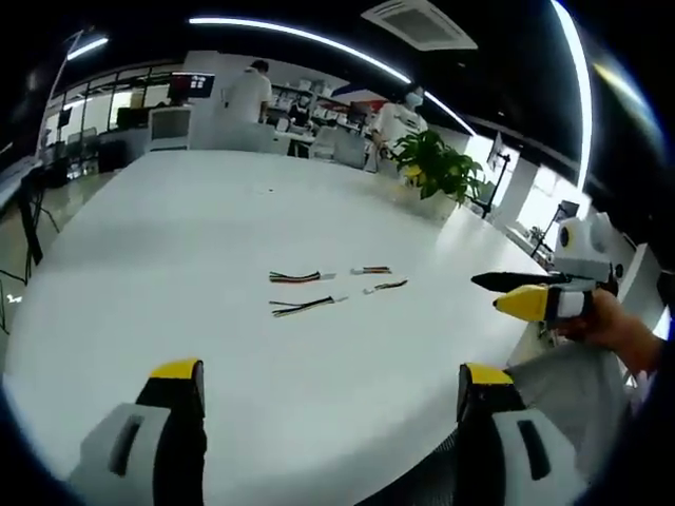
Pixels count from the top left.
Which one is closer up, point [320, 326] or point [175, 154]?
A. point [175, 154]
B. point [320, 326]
B.
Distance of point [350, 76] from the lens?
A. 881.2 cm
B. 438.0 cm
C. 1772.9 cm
B.
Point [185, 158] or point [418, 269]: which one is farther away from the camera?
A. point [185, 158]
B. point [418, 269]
A.
